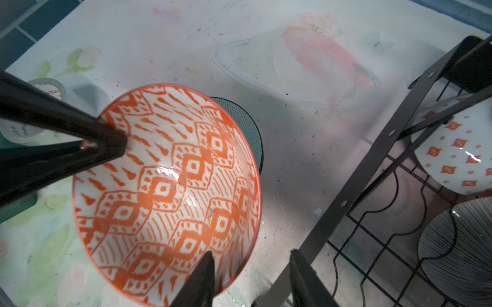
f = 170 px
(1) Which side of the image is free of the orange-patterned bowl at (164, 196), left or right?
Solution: Right
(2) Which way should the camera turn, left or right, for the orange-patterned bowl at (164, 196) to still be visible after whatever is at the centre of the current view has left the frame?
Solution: Left
